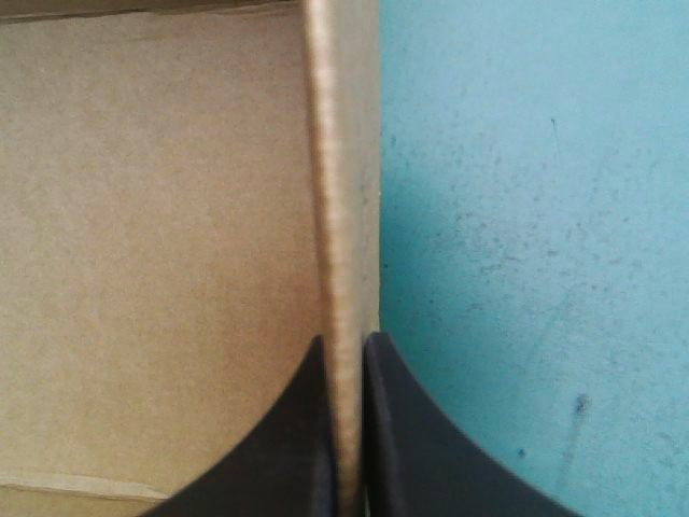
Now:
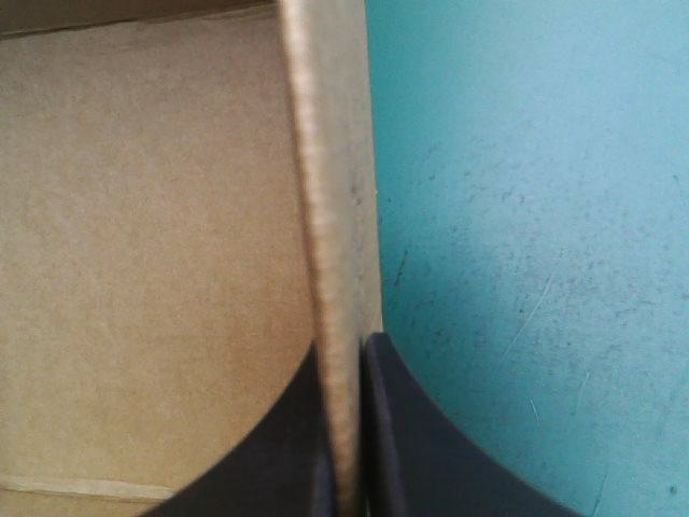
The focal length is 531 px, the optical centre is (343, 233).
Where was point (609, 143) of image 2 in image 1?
[487, 80]
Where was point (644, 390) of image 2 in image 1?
[501, 349]
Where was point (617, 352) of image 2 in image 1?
[477, 310]
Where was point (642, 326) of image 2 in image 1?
[503, 283]
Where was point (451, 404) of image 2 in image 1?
hidden
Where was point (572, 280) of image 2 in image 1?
[437, 232]
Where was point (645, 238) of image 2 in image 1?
[514, 188]
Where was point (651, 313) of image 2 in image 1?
[514, 269]
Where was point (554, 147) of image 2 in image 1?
[429, 81]
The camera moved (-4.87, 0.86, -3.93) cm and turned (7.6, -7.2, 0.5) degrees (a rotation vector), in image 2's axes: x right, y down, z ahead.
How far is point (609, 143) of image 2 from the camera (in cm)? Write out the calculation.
In image 1: (487, 80)
Lens distortion: small
Corrected for the turn = (487, 80) rotated by (-7.6, 7.2, -0.5) degrees = (555, 148)
Shift in x = 555 - 609 = -54 px
Pixels from centre = 555 - 343 = 212 px
Depth = (focal length * move right - pixels from centre * move ahead) / shift = (531 * (-4.87) - 212 * (-3.93)) / (-54) = (-2585.97 - (-833.16)) / (-54) = -1752.81 / (-54) = 32.5 cm
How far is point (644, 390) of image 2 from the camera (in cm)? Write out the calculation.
In image 1: (501, 349)
Lens distortion: small
Corrected for the turn = (501, 349) rotated by (-7.6, 7.2, -0.5) degrees = (587, 431)
Shift in x = 587 - 644 = -57 px
Pixels from centre = 587 - 343 = 244 px
Depth = (focal length * move right - pixels from centre * move ahead) / shift = (531 * (-4.87) - 244 * (-3.93)) / (-57) = (-2585.97 - (-958.92)) / (-57) = -1627.05 / (-57) = 28.5 cm
